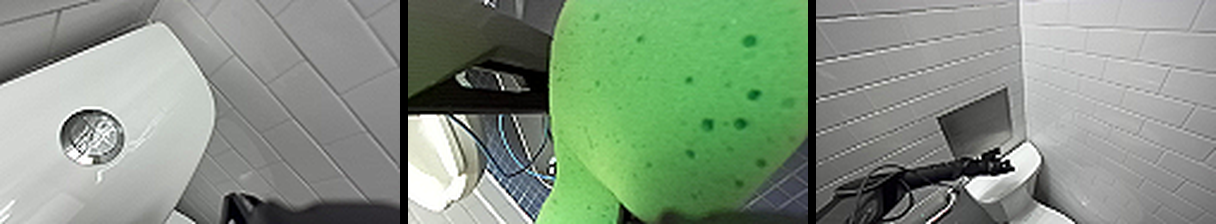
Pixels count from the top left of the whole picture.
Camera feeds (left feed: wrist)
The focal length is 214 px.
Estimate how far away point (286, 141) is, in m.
0.412
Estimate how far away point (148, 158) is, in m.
0.233
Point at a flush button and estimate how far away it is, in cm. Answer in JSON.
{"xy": [91, 137], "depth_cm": 20.9}
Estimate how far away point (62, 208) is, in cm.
17.1
